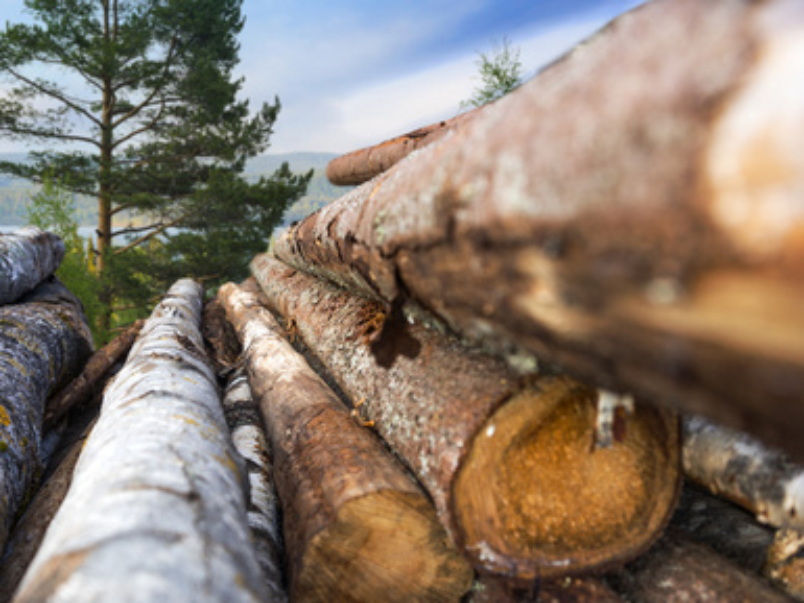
how wide the log near <493, 437> is in centimetres? No need to be exact. -> Close to 23 centimetres.
